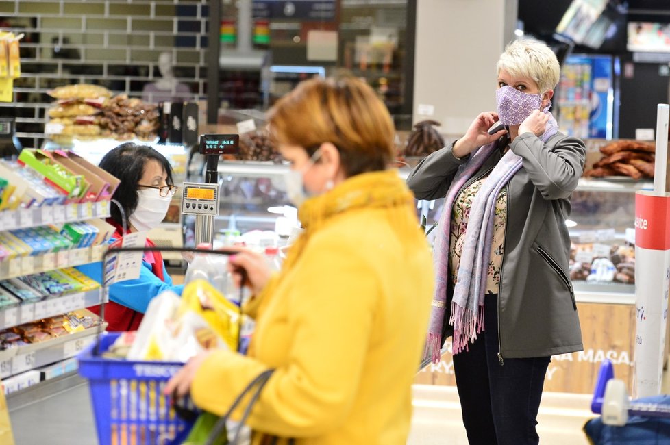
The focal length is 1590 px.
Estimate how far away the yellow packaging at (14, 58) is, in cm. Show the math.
Edge pixels: (12, 38), (15, 78)
Actual size ≈ 12.3 cm
Size in the image = √((15 − 12)² + (78 − 38)²) = 40 px
Depth = focal length × actual size ÷ size in the image = 1590 × 12.3 ÷ 40 = 488.9 cm
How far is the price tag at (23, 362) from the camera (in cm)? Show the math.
Edge pixels: (12, 365), (36, 360)
Actual size ≈ 7.0 cm
Size in the image = √((36 − 12)² + (365 − 360)²) = 25 px
Depth = focal length × actual size ÷ size in the image = 1590 × 7.0 ÷ 25 = 445.2 cm
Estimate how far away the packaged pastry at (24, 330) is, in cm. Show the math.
Edge pixels: (14, 332), (40, 327)
Actual size ≈ 7.9 cm
Size in the image = √((40 − 14)² + (332 − 327)²) = 26 px
Depth = focal length × actual size ÷ size in the image = 1590 × 7.9 ÷ 26 = 483.1 cm
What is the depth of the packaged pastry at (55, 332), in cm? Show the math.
Edge pixels: (43, 329), (68, 332)
Actual size ≈ 7.8 cm
Size in the image = √((68 − 43)² + (332 − 329)²) = 25 px
Depth = focal length × actual size ÷ size in the image = 1590 × 7.8 ÷ 25 = 496.1 cm
